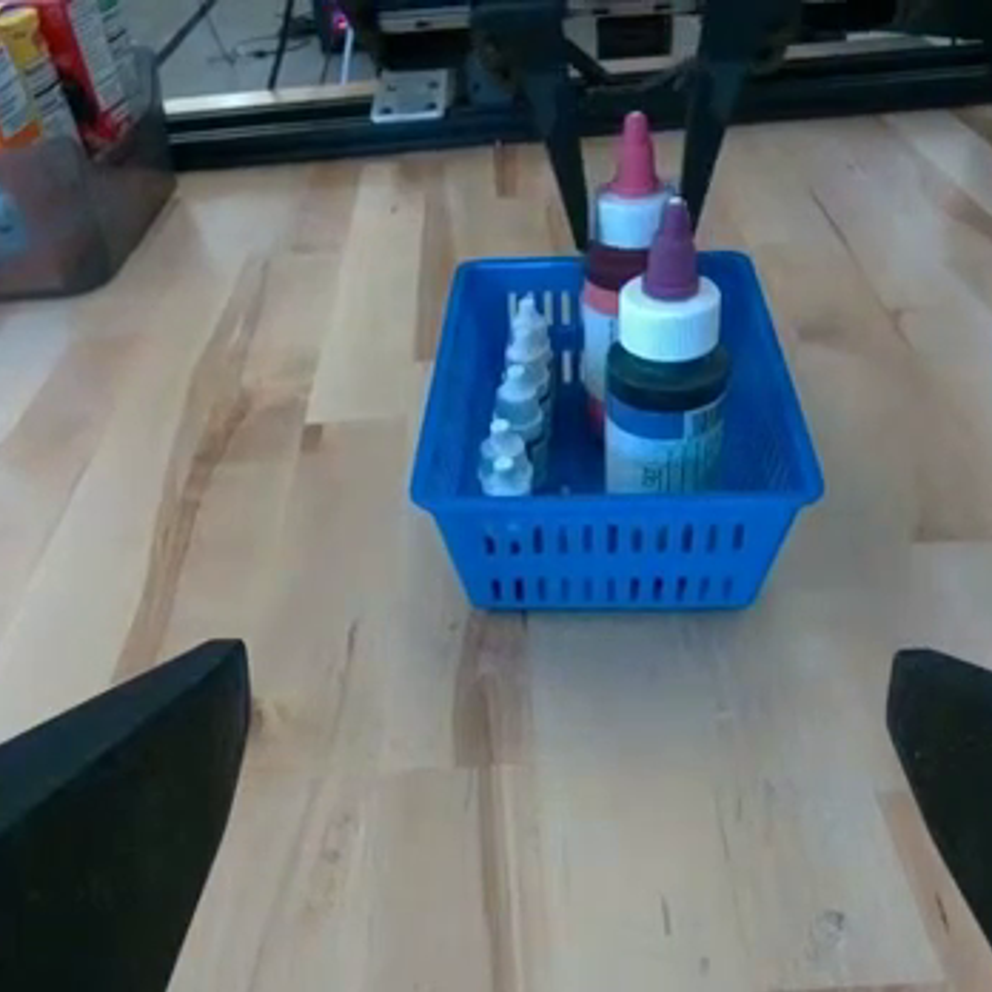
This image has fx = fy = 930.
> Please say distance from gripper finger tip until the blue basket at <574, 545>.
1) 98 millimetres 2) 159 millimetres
2) 159 millimetres
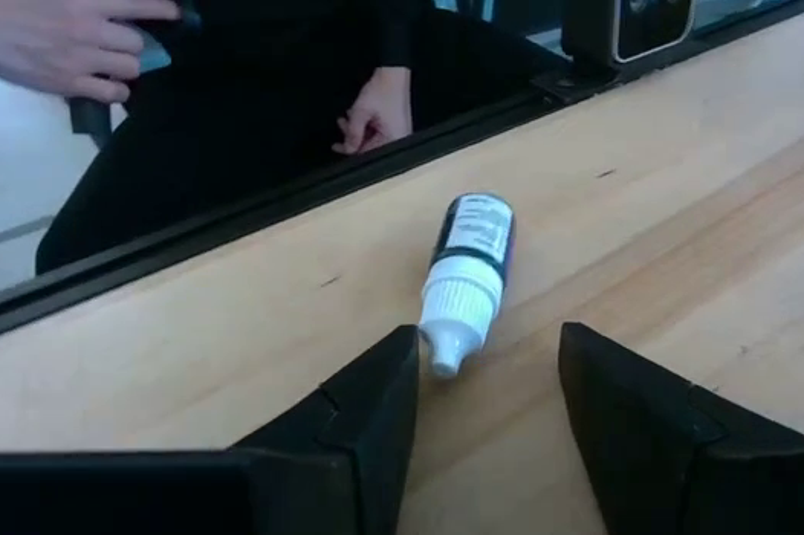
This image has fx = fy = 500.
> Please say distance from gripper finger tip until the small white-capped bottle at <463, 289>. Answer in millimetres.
17 millimetres
